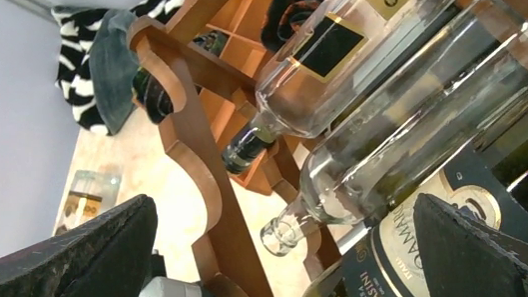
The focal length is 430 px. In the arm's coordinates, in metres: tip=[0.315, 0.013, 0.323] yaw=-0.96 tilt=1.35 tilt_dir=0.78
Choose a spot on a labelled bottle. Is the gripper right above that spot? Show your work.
Labelled bottle: at (391, 4)
Where the gripper would land: (403, 248)
Offset right in the image ~ 0.001 m
Offset up in the image ~ 0.176 m
Image right, in the arm's axes = (cos(yaw), sin(yaw)) = (cos(-0.96), sin(-0.96)) = (0.574, -0.819)
Image up, in the arm's axes = (-sin(yaw), cos(yaw)) = (0.819, 0.574)
Move = offset right * image right + offset up * image up = 0.001 * (0.574, -0.819) + 0.176 * (0.819, 0.574) = (0.145, 0.100) m
Target = tip + move = (0.315, 0.013) + (0.145, 0.100) = (0.460, 0.113) m
Distance to move = sqrt(0.145**2 + 0.100**2) = 0.176 m
Lined up (within 0.02 m)? 0.176 >= 0.02, so no
